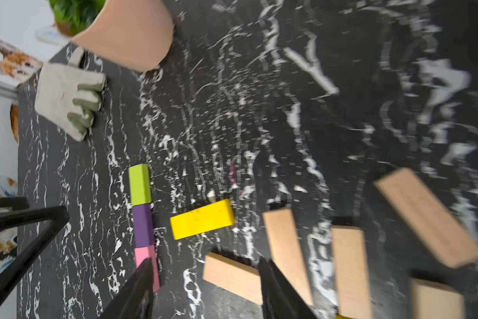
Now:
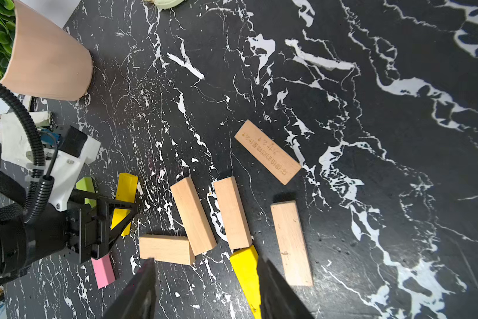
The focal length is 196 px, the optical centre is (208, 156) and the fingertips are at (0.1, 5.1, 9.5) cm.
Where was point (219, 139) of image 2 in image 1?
[343, 175]
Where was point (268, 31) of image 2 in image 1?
[461, 59]
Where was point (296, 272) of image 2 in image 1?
out of view
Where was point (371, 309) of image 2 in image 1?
out of view
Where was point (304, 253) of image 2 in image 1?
out of view
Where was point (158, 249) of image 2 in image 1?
[232, 278]
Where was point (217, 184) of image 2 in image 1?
[337, 232]
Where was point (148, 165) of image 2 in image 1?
[229, 174]
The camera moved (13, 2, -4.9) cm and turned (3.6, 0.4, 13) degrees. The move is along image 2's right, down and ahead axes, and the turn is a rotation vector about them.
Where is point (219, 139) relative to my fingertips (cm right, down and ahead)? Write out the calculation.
Same point in image 1: (343, 175)
Lens distortion: small
Corrected for the turn = (343, 175) rotated by (-3.6, -0.4, -13) degrees = (344, 157)
Parallax in x = 344 − 219 = 125 px
Pixels from centre = 344 − 208 = 136 px
Depth = (focal length × move right − pixels from centre × move ahead) ÷ parallax = (196 × 13 − 136 × (-4.9)) ÷ 125 = (2548 − (-666.4)) ÷ 125 = 3214.4 ÷ 125 = 25.7 cm
Right of the camera ≈ 1.4 cm
Down from the camera ≈ -2.0 cm
From the fingertips = (right, down, depth) − fingertips = (1.4, -2.0, 25.7) − (0.1, 5.1, 9.5) = (1.3, -7.1, 16.2) cm
Would the fingertips close on that exact spot? no
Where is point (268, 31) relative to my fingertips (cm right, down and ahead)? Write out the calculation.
Same point in image 1: (461, 59)
Lens distortion: small
Corrected for the turn = (461, 59) rotated by (-3.6, -0.4, -13) degrees = (423, 23)
Parallax in x = 423 − 268 = 155 px
Pixels from centre = 423 − 208 = 215 px
Depth = (focal length × move right − pixels from centre × move ahead) ÷ parallax = (196 × 13 − 215 × (-4.9)) ÷ 155 = (2548 − (-1053.5)) ÷ 155 = 3601.5 ÷ 155 = 23.2 cm
Right of the camera ≈ 7.2 cm
Down from the camera ≈ -13.8 cm
From the fingertips = (right, down, depth) − fingertips = (7.2, -13.8, 23.2) − (0.1, 5.1, 9.5) = (7.1, -18.9, 13.7) cm
Would the fingertips close on that exact spot? no
